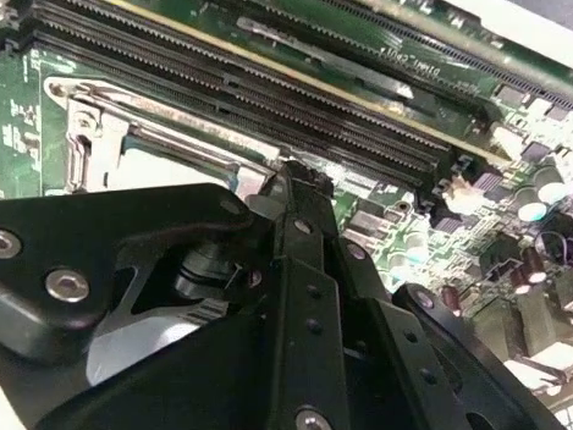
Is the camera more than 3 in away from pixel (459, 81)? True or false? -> True
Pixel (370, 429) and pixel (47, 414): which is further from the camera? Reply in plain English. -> Comparing pixel (370, 429) with pixel (47, 414), the object at greater depth is pixel (370, 429).
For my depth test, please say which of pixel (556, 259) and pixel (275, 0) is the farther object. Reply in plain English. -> Comparing how far pixel (556, 259) and pixel (275, 0) are from the camera, the farther is pixel (556, 259).
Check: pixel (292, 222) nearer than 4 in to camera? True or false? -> False
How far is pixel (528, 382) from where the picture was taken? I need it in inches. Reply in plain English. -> The depth of pixel (528, 382) is 7.4 in.
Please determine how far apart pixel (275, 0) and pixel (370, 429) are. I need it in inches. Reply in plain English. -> A straight line from pixel (275, 0) to pixel (370, 429) would be 4.2 in long.
